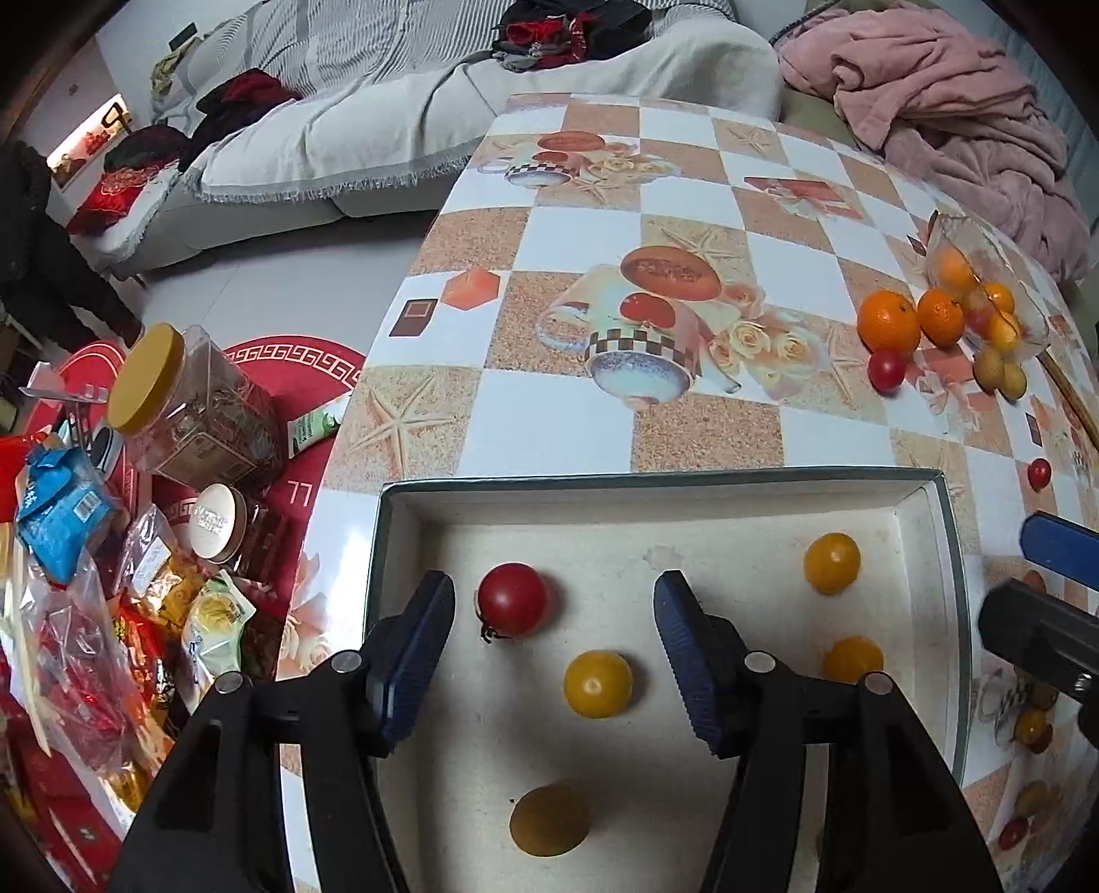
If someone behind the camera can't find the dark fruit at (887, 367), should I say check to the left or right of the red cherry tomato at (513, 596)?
Right.
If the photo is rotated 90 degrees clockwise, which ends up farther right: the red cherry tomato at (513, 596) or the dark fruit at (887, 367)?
The dark fruit.
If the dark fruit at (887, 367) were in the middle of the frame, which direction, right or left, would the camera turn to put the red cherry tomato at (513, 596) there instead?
Left.
